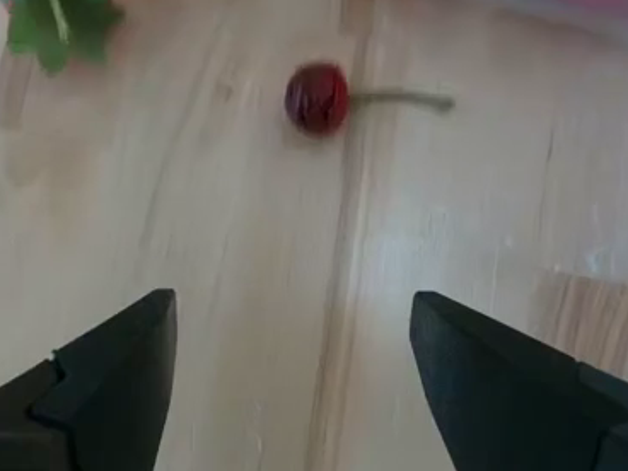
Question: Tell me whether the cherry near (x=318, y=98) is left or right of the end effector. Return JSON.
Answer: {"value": "right"}

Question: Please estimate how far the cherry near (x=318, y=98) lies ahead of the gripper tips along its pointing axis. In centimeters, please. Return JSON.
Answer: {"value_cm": 6}

